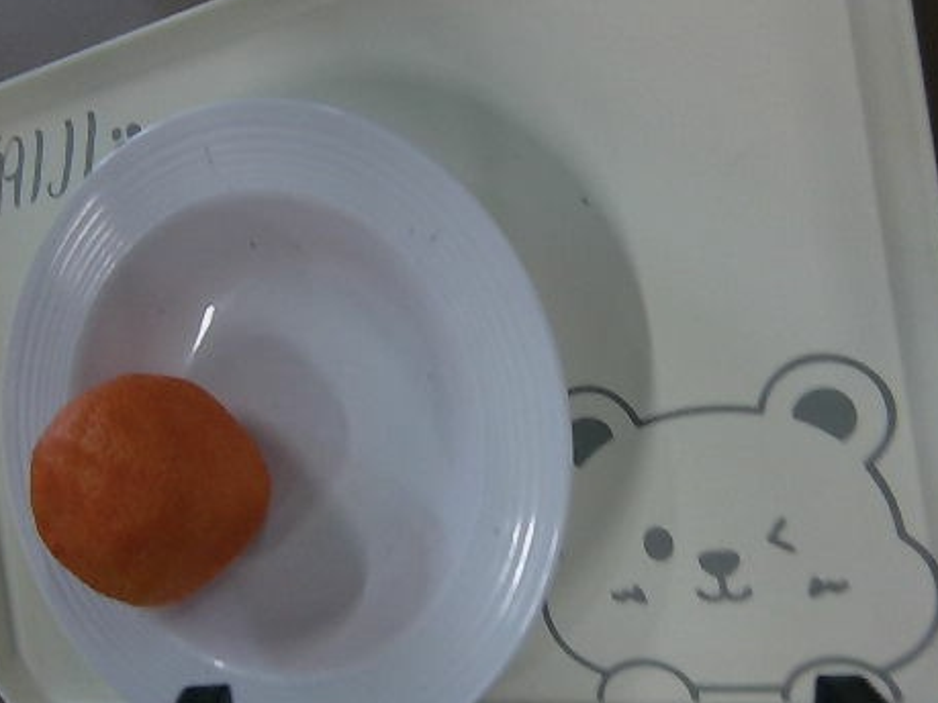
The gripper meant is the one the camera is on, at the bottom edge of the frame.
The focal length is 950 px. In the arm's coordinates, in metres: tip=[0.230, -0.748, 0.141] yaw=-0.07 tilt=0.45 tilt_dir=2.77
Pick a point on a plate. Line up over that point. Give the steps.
Plate: at (268, 252)
Spot straight below the gripper: (679, 556)
Error right in the image: about -0.141 m
Error up in the image: about 0.101 m
Image right, in the arm's axes = (cos(yaw), sin(yaw)) = (cos(-0.07), sin(-0.07)) = (0.998, -0.070)
Image up, in the arm's axes = (-sin(yaw), cos(yaw)) = (0.070, 0.998)
Move = error right * image right + error up * image up = -0.141 * (0.998, -0.070) + 0.101 * (0.070, 0.998) = (-0.134, 0.111) m
Goal = tip + move = (0.230, -0.748) + (-0.134, 0.111) = (0.096, -0.637) m
Length of the move = sqrt((-0.134)^2 + 0.111^2) = 0.174 m
Lined up already (within 0.02 m)? 0.174 >= 0.02, so no
